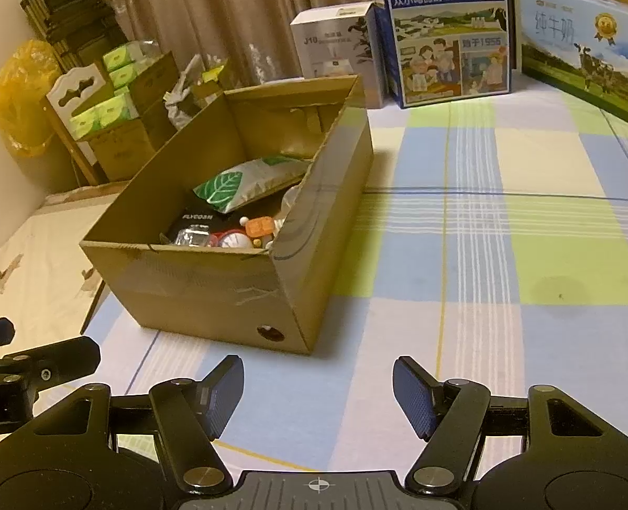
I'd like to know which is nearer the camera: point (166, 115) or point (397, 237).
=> point (397, 237)
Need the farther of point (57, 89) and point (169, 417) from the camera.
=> point (57, 89)
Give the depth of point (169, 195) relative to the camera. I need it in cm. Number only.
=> 45.9
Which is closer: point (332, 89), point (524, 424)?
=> point (524, 424)
